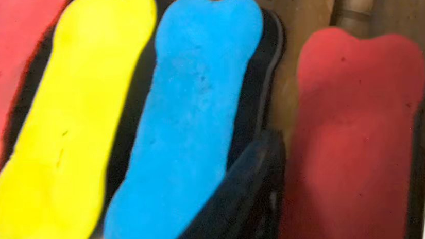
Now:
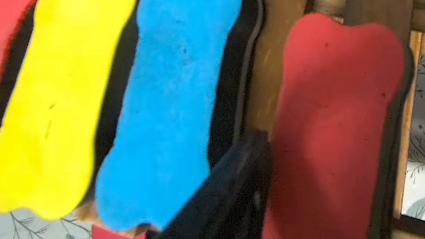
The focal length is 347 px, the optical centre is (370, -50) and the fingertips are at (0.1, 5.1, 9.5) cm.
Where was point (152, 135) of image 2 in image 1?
[166, 168]
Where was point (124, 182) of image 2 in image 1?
[135, 218]
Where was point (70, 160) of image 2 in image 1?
[80, 193]
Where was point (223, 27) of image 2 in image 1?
[243, 54]
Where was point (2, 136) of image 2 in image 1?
[13, 164]
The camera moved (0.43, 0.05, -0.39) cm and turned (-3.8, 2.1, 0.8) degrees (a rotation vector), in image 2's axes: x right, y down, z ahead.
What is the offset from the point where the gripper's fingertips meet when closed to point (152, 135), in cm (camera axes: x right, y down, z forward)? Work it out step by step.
Match in image 1: (166, 168)
Lens distortion: small, but non-square pixels can throw off triangulation
Depth by eye ≈ 10.2 cm
Right of the camera ≈ -6.4 cm
Down from the camera ≈ 5.1 cm
Offset = (right, down, depth) − fingertips = (-6.4, 5.1, 10.2) − (0.1, 5.1, 9.5) = (-6.5, 0.0, 0.7) cm
Is that point where the fingertips would close? no
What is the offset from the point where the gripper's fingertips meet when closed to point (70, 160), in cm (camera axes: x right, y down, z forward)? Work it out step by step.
Match in image 1: (80, 193)
Lens distortion: small, but non-square pixels can throw off triangulation
Depth by eye ≈ 10.4 cm
Right of the camera ≈ -9.0 cm
Down from the camera ≈ 5.9 cm
Offset = (right, down, depth) − fingertips = (-9.0, 5.9, 10.4) − (0.1, 5.1, 9.5) = (-9.1, 0.8, 0.9) cm
Is that point where the fingertips would close? no
